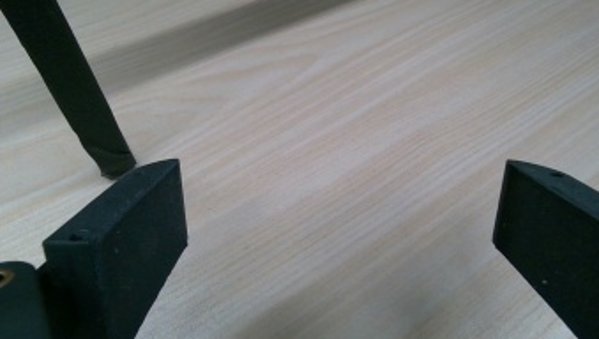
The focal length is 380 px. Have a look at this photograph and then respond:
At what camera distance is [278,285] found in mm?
129

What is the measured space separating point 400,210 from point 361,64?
3.89 inches

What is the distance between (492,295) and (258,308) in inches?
2.94

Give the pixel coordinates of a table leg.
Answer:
(66,73)

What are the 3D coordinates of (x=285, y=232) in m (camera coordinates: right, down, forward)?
(-0.005, 0.023, 0.143)

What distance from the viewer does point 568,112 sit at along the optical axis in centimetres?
17.4

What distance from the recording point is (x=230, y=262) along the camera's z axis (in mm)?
135

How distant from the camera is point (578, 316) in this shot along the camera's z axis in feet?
0.23

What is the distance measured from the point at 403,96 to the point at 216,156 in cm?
9.7

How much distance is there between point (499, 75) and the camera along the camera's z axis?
19.8 centimetres

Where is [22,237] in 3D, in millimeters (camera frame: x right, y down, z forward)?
(-102, 25, 142)

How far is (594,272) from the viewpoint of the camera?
0.218 ft

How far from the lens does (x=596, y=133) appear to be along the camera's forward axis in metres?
0.16

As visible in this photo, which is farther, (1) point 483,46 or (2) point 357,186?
(1) point 483,46

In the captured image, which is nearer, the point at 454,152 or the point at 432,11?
the point at 454,152

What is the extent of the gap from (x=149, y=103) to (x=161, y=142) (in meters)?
0.03

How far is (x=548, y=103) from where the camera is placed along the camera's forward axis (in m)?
0.18
